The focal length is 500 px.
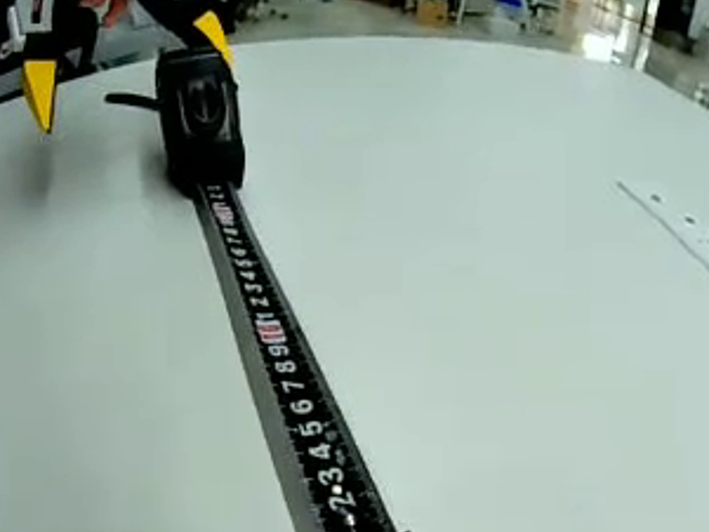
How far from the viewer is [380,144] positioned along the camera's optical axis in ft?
1.198

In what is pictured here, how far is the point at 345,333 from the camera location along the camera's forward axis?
0.707 feet

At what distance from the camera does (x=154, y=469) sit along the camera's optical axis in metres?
0.156

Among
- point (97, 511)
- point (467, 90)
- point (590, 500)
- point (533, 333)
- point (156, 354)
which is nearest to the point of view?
point (97, 511)

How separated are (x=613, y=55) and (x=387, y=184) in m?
5.072

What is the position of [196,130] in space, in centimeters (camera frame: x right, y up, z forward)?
(-8.9, 8.3, 27.7)

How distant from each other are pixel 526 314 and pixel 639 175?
0.255 m

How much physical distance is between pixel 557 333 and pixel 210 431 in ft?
0.540

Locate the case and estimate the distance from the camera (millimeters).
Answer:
[199,100], 272 millimeters

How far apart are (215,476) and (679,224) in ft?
1.221

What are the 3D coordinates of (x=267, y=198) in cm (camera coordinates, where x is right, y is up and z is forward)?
(-5.1, 4.1, 29.7)

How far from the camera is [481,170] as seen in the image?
34.5cm

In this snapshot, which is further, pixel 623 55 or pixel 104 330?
pixel 623 55

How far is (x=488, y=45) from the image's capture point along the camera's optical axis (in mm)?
704

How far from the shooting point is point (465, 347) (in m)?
0.214

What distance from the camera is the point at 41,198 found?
30.3 cm

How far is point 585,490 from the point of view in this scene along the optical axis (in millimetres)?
164

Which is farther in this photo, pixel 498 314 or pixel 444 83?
pixel 444 83
